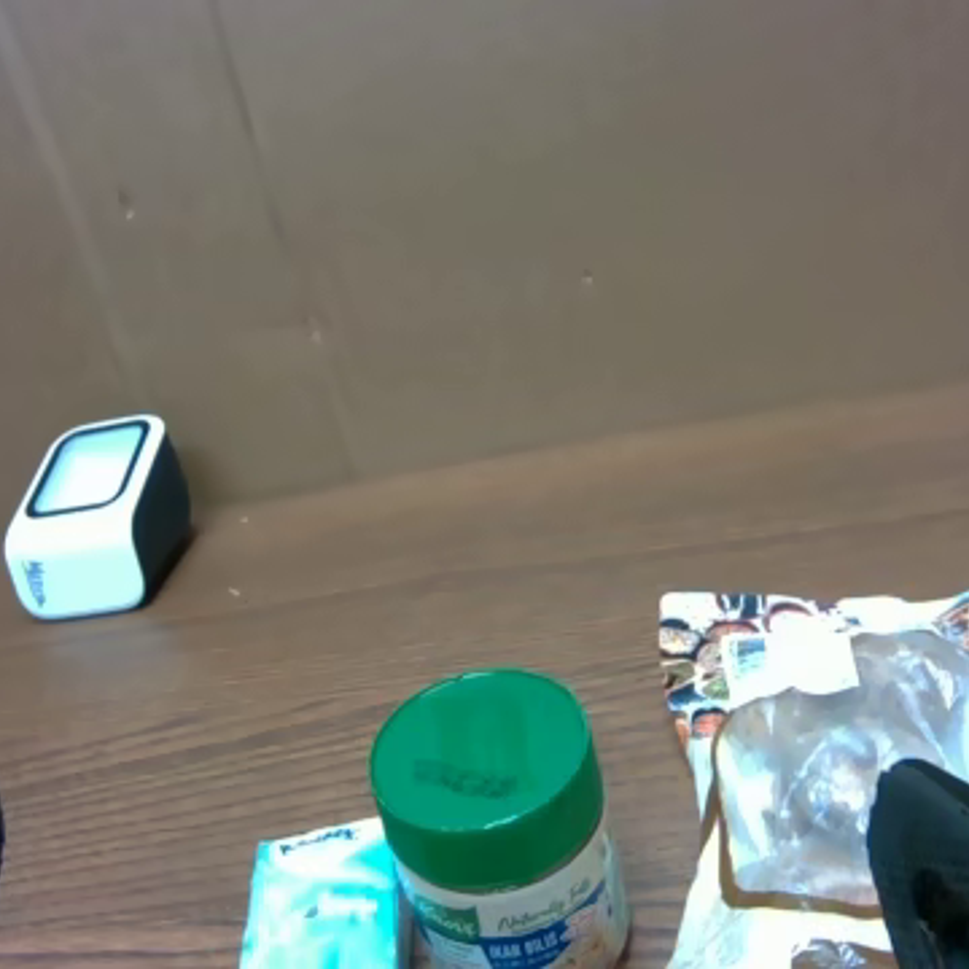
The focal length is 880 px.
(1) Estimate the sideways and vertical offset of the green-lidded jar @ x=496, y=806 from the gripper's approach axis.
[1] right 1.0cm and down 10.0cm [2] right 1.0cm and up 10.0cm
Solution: [1]
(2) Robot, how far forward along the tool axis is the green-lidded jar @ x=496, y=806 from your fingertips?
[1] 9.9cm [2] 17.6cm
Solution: [1]
